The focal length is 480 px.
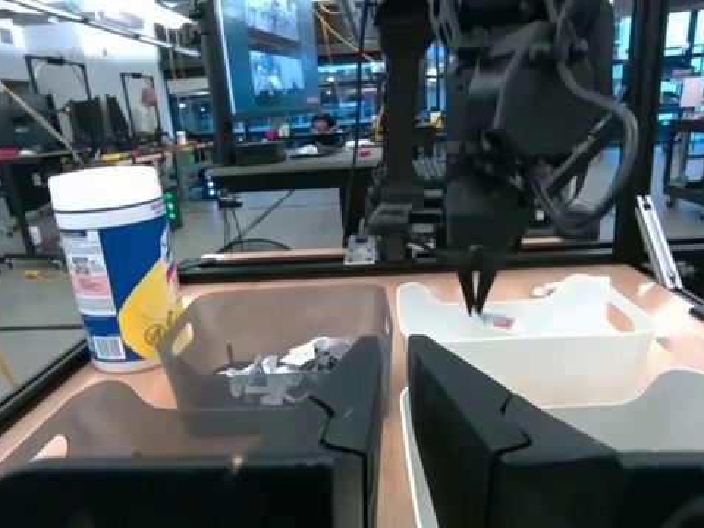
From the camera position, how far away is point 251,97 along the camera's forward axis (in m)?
1.19

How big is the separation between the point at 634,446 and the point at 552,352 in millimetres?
80

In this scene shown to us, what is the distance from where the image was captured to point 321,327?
0.50 metres

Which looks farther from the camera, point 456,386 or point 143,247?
point 143,247

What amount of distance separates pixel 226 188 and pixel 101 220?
0.74 meters

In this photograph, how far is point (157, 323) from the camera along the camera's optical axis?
50.7 centimetres

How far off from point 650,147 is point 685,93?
3.93 meters

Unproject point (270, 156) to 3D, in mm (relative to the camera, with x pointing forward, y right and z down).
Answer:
(1197, -206, -271)

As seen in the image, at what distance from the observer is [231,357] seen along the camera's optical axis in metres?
0.50

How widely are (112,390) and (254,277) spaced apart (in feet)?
1.51

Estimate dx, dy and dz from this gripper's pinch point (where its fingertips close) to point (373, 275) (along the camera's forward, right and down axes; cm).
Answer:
(65.7, 2.5, -0.2)

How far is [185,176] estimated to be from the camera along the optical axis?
15.522 feet

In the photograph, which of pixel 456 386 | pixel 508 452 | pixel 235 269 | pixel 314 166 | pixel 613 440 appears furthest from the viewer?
pixel 314 166

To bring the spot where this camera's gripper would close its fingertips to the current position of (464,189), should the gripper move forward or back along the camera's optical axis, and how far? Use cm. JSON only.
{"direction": "forward", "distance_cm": 23.2}

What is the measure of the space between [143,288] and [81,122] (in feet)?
15.63

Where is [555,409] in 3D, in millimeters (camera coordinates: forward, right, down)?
(307, 131, 94)

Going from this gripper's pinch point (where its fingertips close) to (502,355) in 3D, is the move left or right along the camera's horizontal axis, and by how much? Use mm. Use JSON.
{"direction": "right", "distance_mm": 105}

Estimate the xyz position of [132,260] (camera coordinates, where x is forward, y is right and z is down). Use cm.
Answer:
(46.8, -21.9, -0.4)

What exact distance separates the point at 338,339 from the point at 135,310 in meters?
0.21

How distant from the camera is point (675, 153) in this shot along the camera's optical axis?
13.064ft

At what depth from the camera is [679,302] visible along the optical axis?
58.1 cm

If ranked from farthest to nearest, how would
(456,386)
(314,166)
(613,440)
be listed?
(314,166) → (613,440) → (456,386)

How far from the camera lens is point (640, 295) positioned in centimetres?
61.4

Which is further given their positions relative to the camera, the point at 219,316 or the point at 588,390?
the point at 219,316

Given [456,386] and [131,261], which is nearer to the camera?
[456,386]

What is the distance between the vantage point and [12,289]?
376.2cm

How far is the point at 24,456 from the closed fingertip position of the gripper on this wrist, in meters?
0.27
